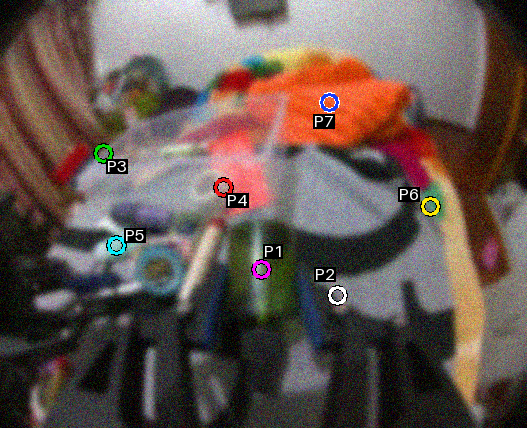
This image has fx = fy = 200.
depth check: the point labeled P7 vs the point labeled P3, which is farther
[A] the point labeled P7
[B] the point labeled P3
A
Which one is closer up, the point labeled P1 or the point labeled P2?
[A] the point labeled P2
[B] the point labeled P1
B
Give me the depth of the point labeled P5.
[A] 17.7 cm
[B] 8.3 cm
A
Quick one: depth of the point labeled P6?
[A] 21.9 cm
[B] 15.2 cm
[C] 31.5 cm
B
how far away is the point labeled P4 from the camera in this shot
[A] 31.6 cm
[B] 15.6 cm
B
